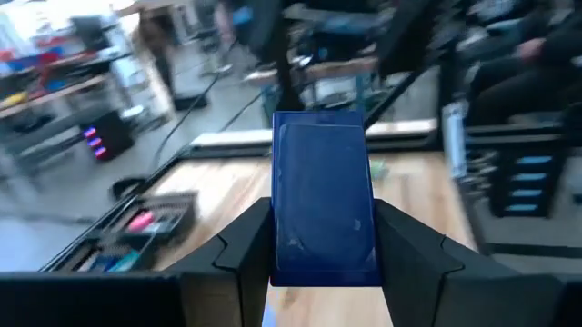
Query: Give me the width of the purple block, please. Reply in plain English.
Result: I'd say 34 mm.
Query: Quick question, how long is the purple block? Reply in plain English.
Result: Somewhere around 61 mm.
